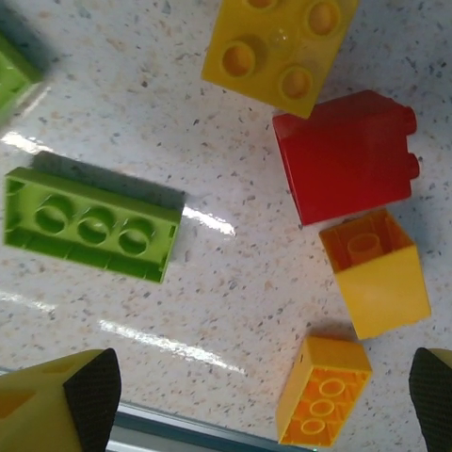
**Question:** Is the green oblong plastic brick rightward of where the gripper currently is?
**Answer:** No.

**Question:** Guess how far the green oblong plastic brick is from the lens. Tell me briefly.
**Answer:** 14.7 centimetres.

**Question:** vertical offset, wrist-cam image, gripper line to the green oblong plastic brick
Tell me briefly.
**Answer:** Approximately 0.9 centimetres up.

